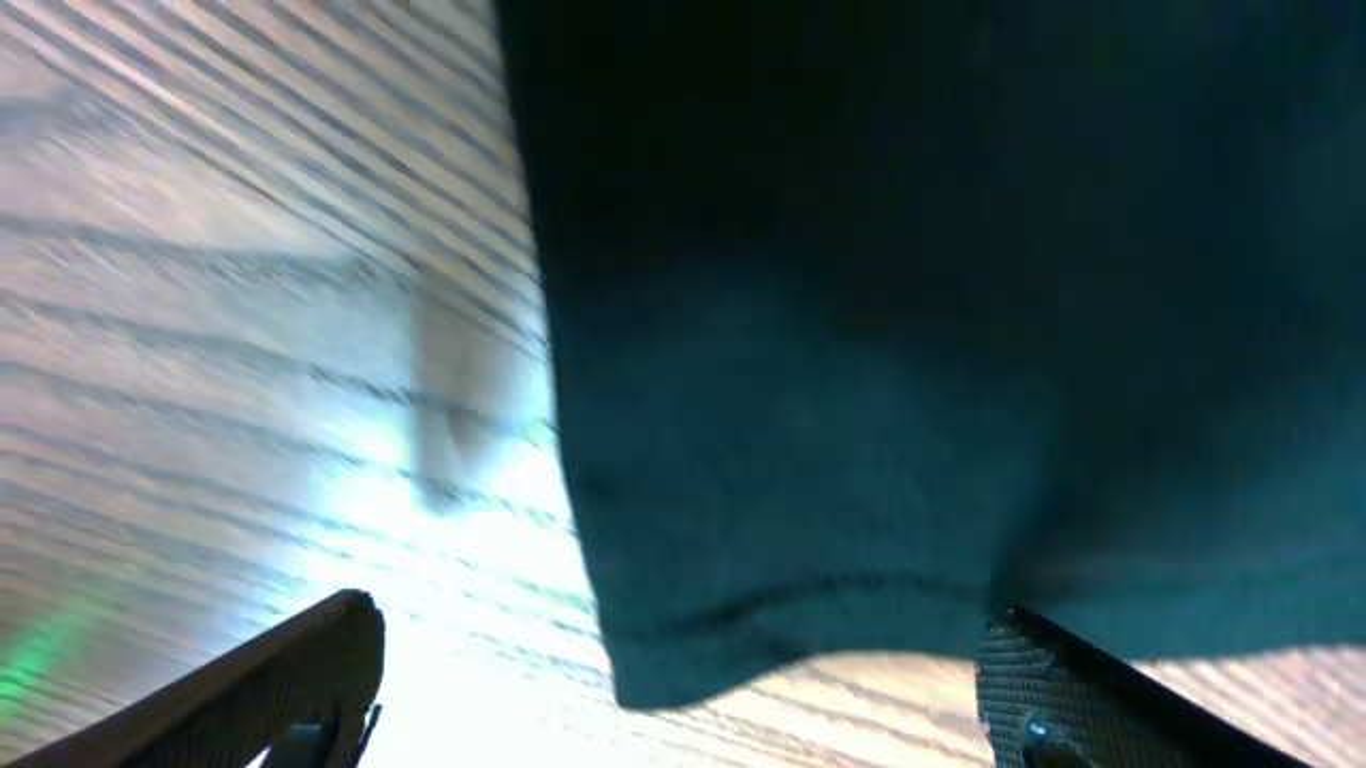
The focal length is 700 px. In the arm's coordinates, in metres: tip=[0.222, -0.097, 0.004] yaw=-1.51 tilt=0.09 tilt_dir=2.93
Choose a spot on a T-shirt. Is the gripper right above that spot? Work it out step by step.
T-shirt: at (897, 321)
Going straight down, the gripper lands at: (682, 556)
Offset right in the picture: about 0.027 m
Offset up in the picture: about 0.040 m
Picture right, in the arm's axes = (cos(yaw), sin(yaw)) = (cos(-1.51), sin(-1.51)) = (0.061, -0.998)
Picture up, in the arm's axes = (-sin(yaw), cos(yaw)) = (0.998, 0.061)
Move = offset right * picture right + offset up * picture up = 0.027 * (0.061, -0.998) + 0.040 * (0.998, 0.061) = (0.042, -0.025) m
New position = tip + move = (0.222, -0.097) + (0.042, -0.025) = (0.264, -0.122) m
Distance to move = sqrt(0.042^2 + (-0.025)^2) = 0.049 m
Lined up (within 0.02 m)? 0.049 >= 0.02, so no
